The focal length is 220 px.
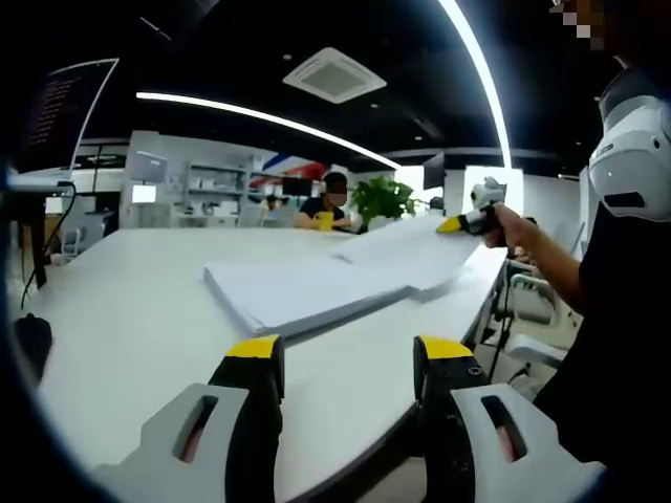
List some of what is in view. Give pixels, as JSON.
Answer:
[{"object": "white table", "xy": [126, 314]}]

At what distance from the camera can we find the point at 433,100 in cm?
274.2

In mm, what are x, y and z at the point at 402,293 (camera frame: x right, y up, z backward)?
(87, -75, -328)

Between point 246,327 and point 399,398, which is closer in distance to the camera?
point 399,398

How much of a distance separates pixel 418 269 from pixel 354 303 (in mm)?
183

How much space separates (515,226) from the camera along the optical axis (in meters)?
0.35

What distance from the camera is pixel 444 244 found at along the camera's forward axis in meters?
0.41

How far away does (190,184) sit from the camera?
388.5 cm

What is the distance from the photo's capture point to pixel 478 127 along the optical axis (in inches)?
128.57

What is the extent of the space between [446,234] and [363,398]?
14.96 inches

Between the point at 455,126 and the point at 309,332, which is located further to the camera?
the point at 455,126

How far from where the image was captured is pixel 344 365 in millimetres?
155

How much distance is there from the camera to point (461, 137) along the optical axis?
3.93 m

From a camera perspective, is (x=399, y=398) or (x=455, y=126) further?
(x=455, y=126)

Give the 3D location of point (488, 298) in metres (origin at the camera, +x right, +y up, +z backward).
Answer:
(0.280, -0.104, -0.362)

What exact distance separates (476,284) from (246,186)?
17.616 ft

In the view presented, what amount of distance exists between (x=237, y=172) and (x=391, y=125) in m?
3.73

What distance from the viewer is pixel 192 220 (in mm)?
2246
